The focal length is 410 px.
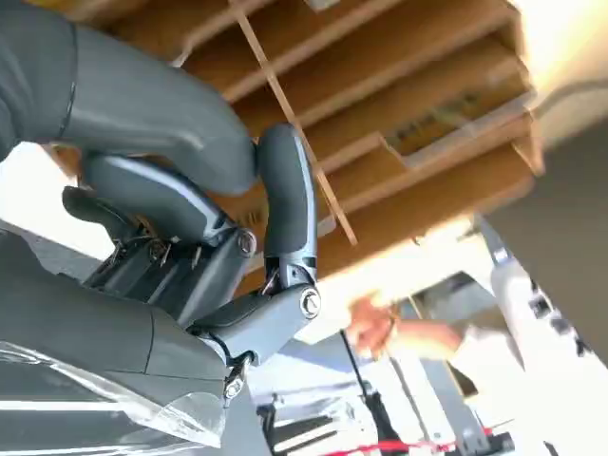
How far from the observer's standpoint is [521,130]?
0.20 metres

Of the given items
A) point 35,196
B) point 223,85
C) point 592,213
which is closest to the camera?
point 223,85

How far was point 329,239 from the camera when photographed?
21.6 cm

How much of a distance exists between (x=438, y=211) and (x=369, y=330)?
437 millimetres

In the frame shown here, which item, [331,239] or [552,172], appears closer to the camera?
[331,239]

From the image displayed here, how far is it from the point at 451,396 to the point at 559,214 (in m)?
2.49

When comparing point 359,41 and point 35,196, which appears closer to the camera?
point 359,41

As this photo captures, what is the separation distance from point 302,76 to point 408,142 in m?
0.06

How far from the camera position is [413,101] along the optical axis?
0.606 feet

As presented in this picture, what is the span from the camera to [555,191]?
0.40 m

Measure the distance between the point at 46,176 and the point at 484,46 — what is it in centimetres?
25.4

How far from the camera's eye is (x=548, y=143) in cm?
44.3

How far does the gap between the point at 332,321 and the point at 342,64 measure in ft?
1.75

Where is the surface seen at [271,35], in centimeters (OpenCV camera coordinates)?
(-1.4, -7.8, 16.6)

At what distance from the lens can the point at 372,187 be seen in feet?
0.65

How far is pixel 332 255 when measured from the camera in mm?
211

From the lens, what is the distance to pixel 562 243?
36.2 cm

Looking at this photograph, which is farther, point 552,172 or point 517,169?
point 552,172

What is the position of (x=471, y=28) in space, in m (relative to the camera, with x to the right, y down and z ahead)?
(0.066, -0.079, 0.167)

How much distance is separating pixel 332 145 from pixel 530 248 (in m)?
0.28

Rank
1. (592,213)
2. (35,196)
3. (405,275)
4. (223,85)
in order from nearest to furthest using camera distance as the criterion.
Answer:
(223,85), (35,196), (592,213), (405,275)

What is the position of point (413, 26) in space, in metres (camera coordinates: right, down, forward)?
(0.045, -0.084, 0.175)

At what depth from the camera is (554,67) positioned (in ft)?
1.17
